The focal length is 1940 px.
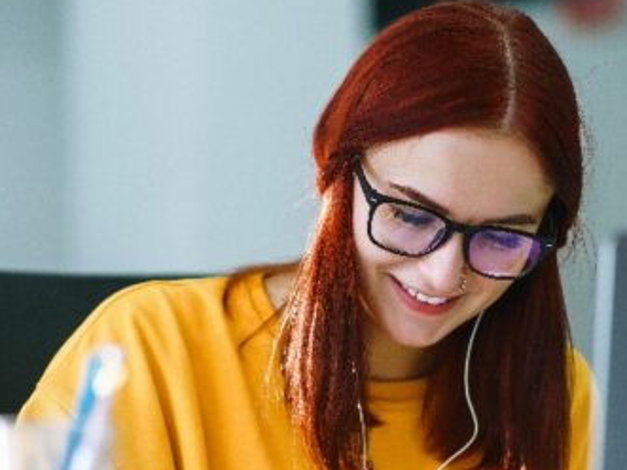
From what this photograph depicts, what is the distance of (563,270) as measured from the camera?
192 centimetres

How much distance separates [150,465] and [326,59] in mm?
3274

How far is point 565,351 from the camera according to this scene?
1917 mm

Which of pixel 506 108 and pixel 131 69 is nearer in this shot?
pixel 506 108

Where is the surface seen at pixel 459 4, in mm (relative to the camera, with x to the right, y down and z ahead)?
(134, -211, 1785)

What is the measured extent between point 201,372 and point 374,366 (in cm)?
17

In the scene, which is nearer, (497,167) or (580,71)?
(497,167)

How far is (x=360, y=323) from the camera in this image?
1.82 metres

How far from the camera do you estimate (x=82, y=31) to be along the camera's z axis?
16.8ft

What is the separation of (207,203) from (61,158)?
1056 mm

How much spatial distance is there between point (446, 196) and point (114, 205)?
3.40 metres

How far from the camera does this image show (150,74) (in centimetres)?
488

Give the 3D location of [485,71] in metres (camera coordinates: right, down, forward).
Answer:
(0.15, -0.14, 1.71)

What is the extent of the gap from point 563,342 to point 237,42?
2994 mm

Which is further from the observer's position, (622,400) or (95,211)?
(95,211)

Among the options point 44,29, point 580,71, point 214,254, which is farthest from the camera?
point 44,29

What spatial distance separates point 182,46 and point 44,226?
3.47 ft

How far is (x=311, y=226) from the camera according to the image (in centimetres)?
185

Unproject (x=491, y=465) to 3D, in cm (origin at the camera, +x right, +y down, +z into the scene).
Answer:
(17, 22, 187)

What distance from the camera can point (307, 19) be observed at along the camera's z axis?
4.91 metres

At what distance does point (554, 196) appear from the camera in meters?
1.75

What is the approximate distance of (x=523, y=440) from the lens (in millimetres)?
1878

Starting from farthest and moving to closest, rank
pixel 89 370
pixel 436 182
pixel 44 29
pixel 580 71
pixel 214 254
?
1. pixel 44 29
2. pixel 214 254
3. pixel 580 71
4. pixel 436 182
5. pixel 89 370
